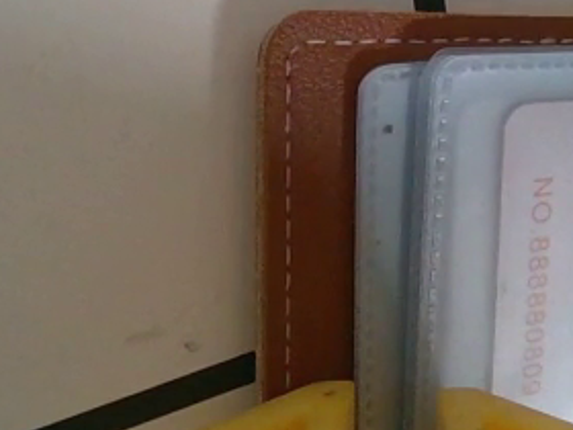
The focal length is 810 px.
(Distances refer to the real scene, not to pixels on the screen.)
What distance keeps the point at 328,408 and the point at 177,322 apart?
0.02 m

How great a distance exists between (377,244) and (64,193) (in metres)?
0.03

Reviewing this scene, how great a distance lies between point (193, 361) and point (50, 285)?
0.061 ft

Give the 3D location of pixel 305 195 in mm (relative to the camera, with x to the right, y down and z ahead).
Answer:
(2, -2, 87)

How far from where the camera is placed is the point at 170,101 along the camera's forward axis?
88 millimetres

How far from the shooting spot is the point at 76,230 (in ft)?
0.29

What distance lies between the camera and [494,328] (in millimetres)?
92

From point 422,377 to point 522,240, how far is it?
19 mm

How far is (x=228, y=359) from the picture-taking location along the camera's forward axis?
0.324 feet

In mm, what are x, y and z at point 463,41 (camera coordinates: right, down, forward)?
(20, -20, 90)

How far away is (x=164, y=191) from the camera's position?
91 mm

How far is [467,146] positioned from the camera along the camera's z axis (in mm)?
85

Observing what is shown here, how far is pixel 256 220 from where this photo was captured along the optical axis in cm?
9.4

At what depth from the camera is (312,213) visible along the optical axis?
87mm

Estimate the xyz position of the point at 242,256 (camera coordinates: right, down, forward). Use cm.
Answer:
(-0.5, 0.5, 9.5)

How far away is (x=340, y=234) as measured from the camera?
8.9cm

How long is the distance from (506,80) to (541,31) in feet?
0.05
